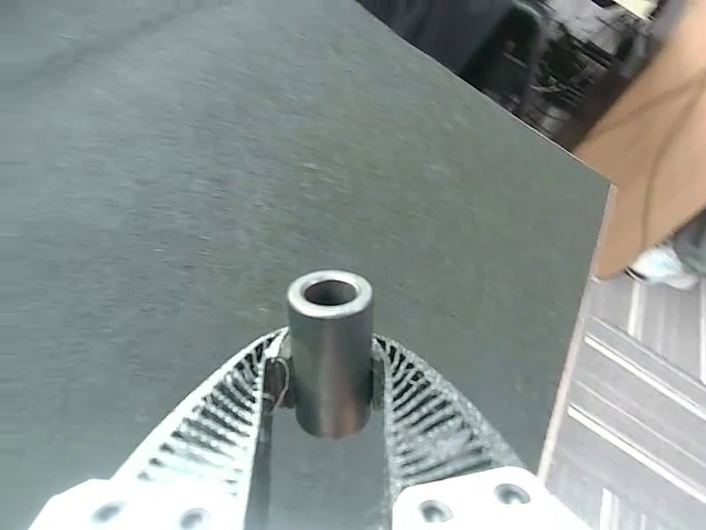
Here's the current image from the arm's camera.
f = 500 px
How far off is the spot at pixel (467, 415) from whoever took this picture? Reply in plain English.

0.10 m.

How far is the spot at pixel (111, 168) from where the picture was taken? Reply in plain English.

I'd estimate 0.24 m.

How far would I have to move to get from the spot at pixel (599, 444) to the spot at pixel (619, 169) in a straight line? Reply in plain English.

It's about 0.68 m.

